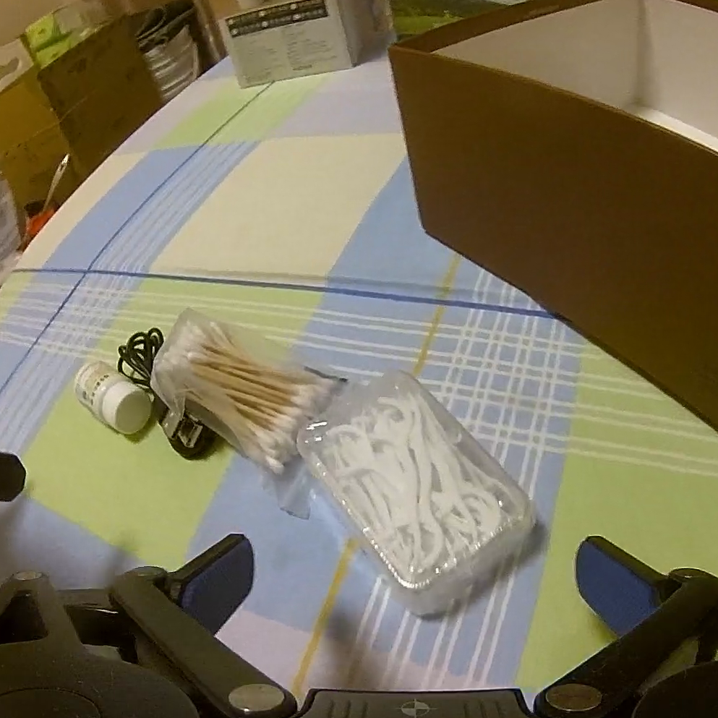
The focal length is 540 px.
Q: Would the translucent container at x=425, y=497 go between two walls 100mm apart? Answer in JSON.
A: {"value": true}
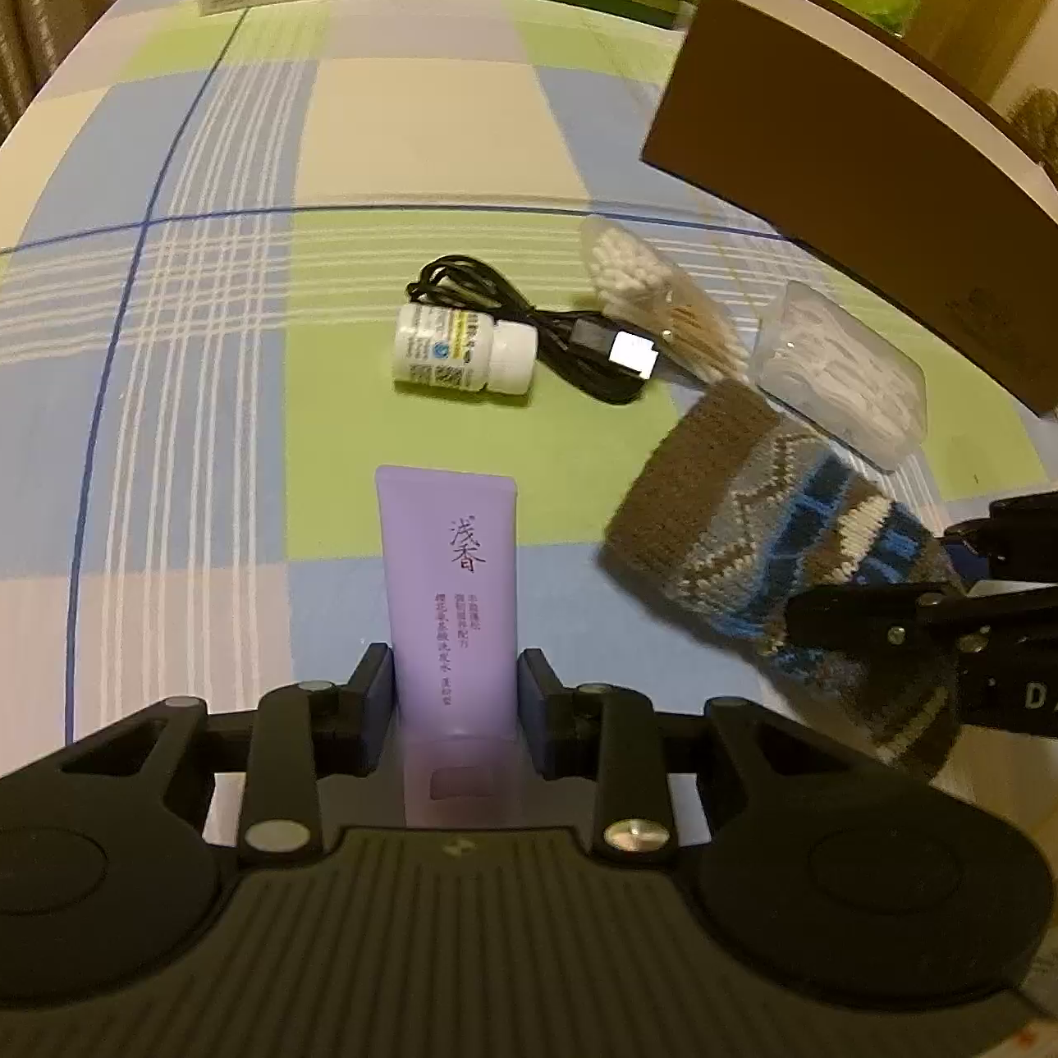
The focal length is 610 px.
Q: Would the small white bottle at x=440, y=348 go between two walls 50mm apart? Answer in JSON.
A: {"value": true}
